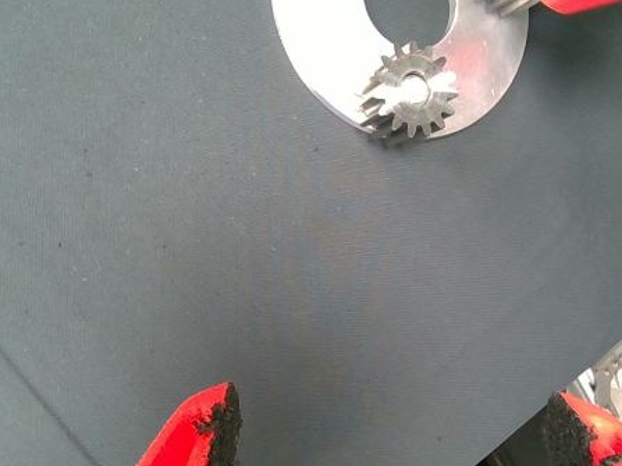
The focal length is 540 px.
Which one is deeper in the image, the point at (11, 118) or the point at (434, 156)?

The point at (434, 156), it's more distant.

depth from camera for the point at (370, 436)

Around 27.0 centimetres.

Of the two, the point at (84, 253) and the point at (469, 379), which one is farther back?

The more distant is the point at (469, 379).

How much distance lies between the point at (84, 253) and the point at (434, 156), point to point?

I get 17.5 centimetres.

